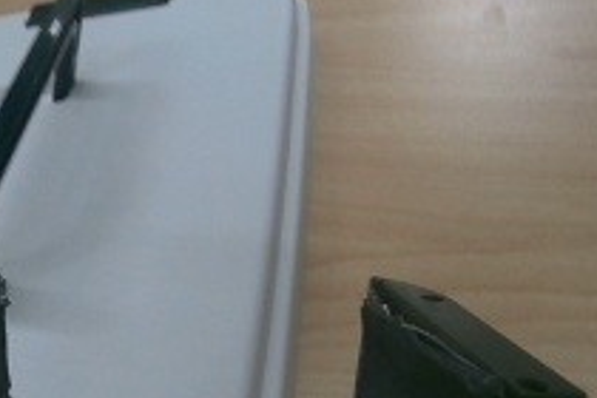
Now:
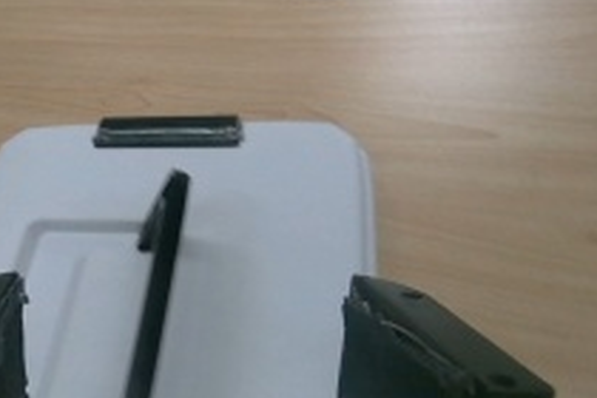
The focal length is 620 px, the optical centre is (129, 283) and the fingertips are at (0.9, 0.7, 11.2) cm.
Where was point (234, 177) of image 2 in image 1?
[159, 29]
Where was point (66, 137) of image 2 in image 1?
out of view
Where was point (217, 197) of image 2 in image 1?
[139, 45]
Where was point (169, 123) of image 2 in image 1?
out of view
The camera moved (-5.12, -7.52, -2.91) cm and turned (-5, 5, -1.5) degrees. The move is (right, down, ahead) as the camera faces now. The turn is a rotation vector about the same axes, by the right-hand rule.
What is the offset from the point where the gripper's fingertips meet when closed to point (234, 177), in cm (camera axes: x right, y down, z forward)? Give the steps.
Same point in image 1: (159, 29)
Lens distortion: small
With the camera's turn undone = (159, 29) rotated by (5, -5, 1.5) degrees = (113, -36)
Parallax in y = -36 - 177 = -213 px
Pixels from centre = -36 - 283 = -319 px
Depth = (focal length * move down - pixels from centre * move ahead) / parallax = (620 * (-7.52) - (-319) * (-2.91)) / (-213) = (-4662.4 - 928.29) / (-213) = -5590.69 / (-213) = 26.2 cm
Right of the camera = (x - centre x) * depth / focal length = (234 - 129) * 26.2 / 620 = 4.4 cm
Down from the camera = (y - centre y) * depth / focal length = (177 - 283) * 26.2 / 620 = -4.5 cm
Offset = (right, down, depth) - fingertips = (4.4, -4.5, 26.2) - (0.9, 0.7, 11.2) = (3.5, -5.2, 15.0) cm
Between the fingers? no
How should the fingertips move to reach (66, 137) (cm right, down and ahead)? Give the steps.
Same point in image 1: out of view, so can't triangulate
Depth ~ 29.7 cm
Right of the camera = (x - centre x) * depth / focal length = (66 - 129) * 29.7 / 620 = -3.0 cm
Down from the camera = (y - centre y) * depth / focal length = (137 - 283) * 29.7 / 620 = -7.0 cm
Offset = (right, down, depth) - fingertips = (-3.0, -7.0, 29.7) - (0.9, 0.7, 11.2) = (-3.9, -7.7, 18.5) cm
Between the fingers? no
